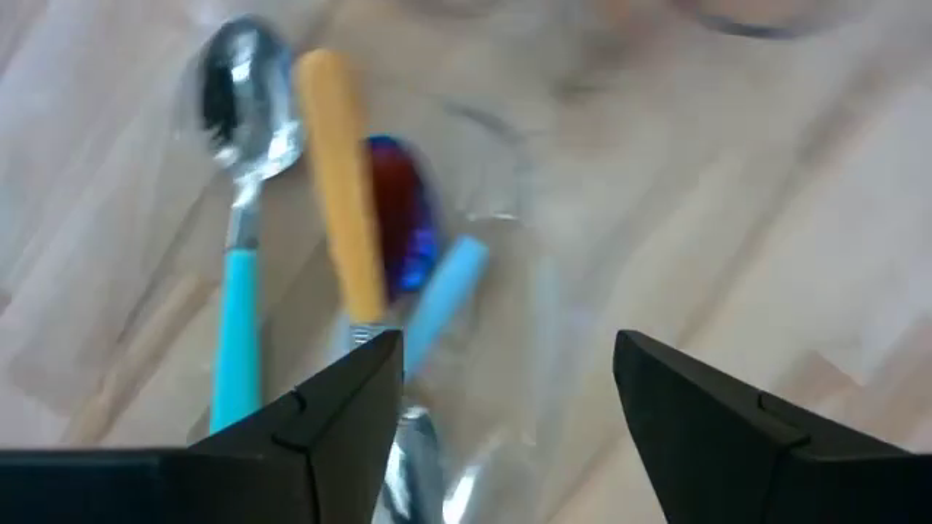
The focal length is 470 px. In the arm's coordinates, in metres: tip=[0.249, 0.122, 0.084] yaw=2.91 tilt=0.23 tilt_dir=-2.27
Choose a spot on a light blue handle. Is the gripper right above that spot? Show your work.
Light blue handle: pixel (443, 290)
Spot straight below the gripper: (471, 278)
Offset right in the image ≈ -0.012 m
Offset up in the image ≈ -0.005 m
Image right, in the arm's axes = (cos(yaw), sin(yaw)) = (cos(2.91), sin(2.91)) = (-0.973, 0.230)
Image up, in the arm's axes = (-sin(yaw), cos(yaw)) = (-0.230, -0.973)
Move = offset right × image right + offset up × image up = -0.012 × (-0.973, 0.230) + (-0.005) × (-0.230, -0.973) = (0.013, 0.002) m
Target = tip + move = (0.249, 0.122) + (0.013, 0.002) = (0.262, 0.124) m
Length of the move = √(0.013² + 0.002²) = 0.013 m
Lined up (within 0.02 m)? 0.013 < 0.02, so yes
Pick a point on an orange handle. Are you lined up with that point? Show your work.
Orange handle: pixel (340, 188)
Spot straight below the gripper: (471, 278)
Offset right in the image ≈ -0.051 m
Offset up in the image ≈ 0.038 m
Image right, in the arm's axes = (cos(yaw), sin(yaw)) = (cos(2.91), sin(2.91)) = (-0.973, 0.230)
Image up, in the arm's axes = (-sin(yaw), cos(yaw)) = (-0.230, -0.973)
Move = offset right × image right + offset up × image up = -0.051 × (-0.973, 0.230) + 0.038 × (-0.230, -0.973) = (0.041, -0.049) m
Target = tip + move = (0.249, 0.122) + (0.041, -0.049) = (0.290, 0.073) m
Length of the move = √(0.041² + (-0.049)²) = 0.064 m
Lined up (within 0.02 m)? 0.064 ≥ 0.02, so no
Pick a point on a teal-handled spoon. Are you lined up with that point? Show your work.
Teal-handled spoon: pixel (238, 220)
Spot straight below the gripper: (471, 278)
Offset right in the image ≈ -0.096 m
Offset up in the image ≈ 0.026 m
Image right, in the arm's axes = (cos(yaw), sin(yaw)) = (cos(2.91), sin(2.91)) = (-0.973, 0.230)
Image up, in the arm's axes = (-sin(yaw), cos(yaw)) = (-0.230, -0.973)
Move = offset right × image right + offset up × image up = -0.096 × (-0.973, 0.230) + 0.026 × (-0.230, -0.973) = (0.087, -0.047) m
Target = tip + move = (0.249, 0.122) + (0.087, -0.047) = (0.336, 0.075) m
Length of the move = √(0.087² + (-0.047)²) = 0.099 m
Lined up (within 0.02 m)? 0.099 ≥ 0.02, so no
